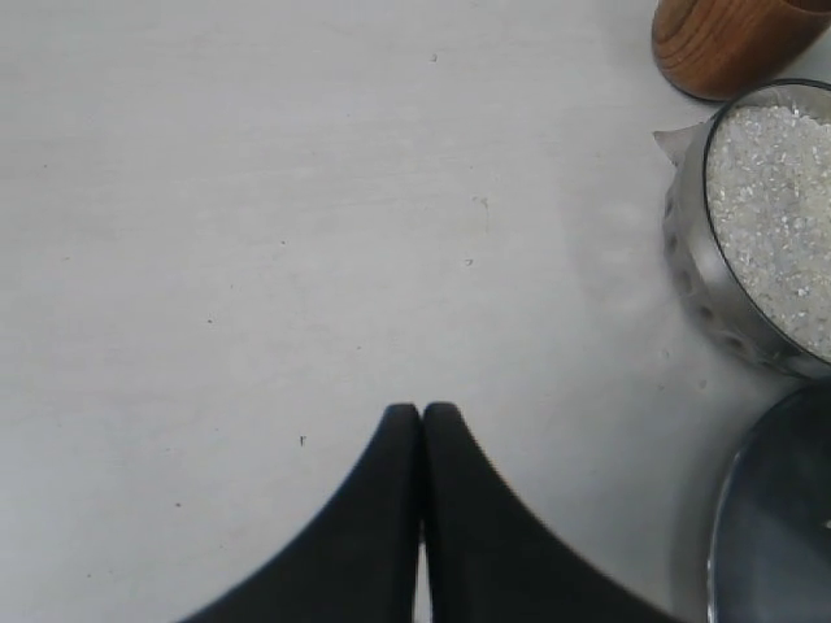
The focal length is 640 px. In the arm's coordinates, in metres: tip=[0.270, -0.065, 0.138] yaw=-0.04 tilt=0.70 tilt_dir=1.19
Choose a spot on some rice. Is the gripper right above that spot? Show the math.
Rice: at (779, 221)
Spot straight below the gripper: (314, 465)
Offset right in the picture ≈ 0.195 m
Offset up in the picture ≈ 0.106 m
Picture right, in the arm's axes = (cos(yaw), sin(yaw)) = (cos(-0.04), sin(-0.04)) = (0.999, -0.040)
Picture up, in the arm's axes = (-sin(yaw), cos(yaw)) = (0.040, 0.999)
Move = offset right * picture right + offset up * picture up = 0.195 * (0.999, -0.040) + 0.106 * (0.040, 0.999) = (0.199, 0.098) m
Target = tip + move = (0.270, -0.065) + (0.199, 0.098) = (0.469, 0.033) m
Length of the move = sqrt(0.199^2 + 0.098^2) = 0.222 m
Lined up (within 0.02 m)? 0.222 >= 0.02, so no
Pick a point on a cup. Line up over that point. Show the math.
Cup: at (727, 46)
Spot straight below the gripper: (314, 465)
Offset right in the picture ≈ 0.194 m
Offset up in the picture ≈ 0.207 m
Picture right, in the arm's axes = (cos(yaw), sin(yaw)) = (cos(-0.04), sin(-0.04)) = (0.999, -0.040)
Picture up, in the arm's axes = (-sin(yaw), cos(yaw)) = (0.040, 0.999)
Move = offset right * picture right + offset up * picture up = 0.194 * (0.999, -0.040) + 0.207 * (0.040, 0.999) = (0.202, 0.199) m
Target = tip + move = (0.270, -0.065) + (0.202, 0.199) = (0.472, 0.134) m
Length of the move = sqrt(0.202^2 + 0.199^2) = 0.284 m
Lined up before the move (within 0.02 m)? 0.284 >= 0.02, so no
